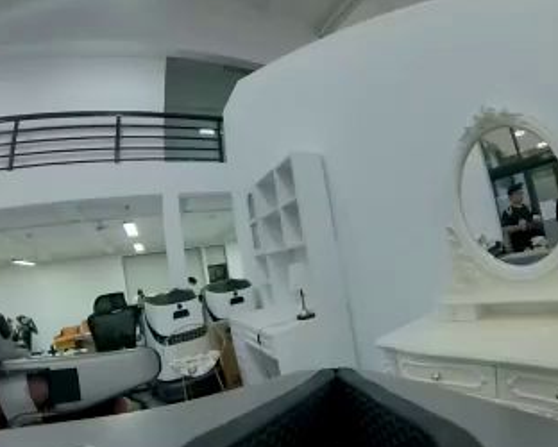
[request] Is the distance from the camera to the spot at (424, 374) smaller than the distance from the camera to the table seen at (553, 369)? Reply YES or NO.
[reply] NO
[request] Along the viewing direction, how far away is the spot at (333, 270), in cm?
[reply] ~176.5 cm
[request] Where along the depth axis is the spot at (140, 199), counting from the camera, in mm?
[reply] ~3669 mm
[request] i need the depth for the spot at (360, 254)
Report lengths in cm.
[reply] ~161.8 cm
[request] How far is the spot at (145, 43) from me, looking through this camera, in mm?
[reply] ~3835 mm
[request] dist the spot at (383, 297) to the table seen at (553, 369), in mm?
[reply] ~1081 mm
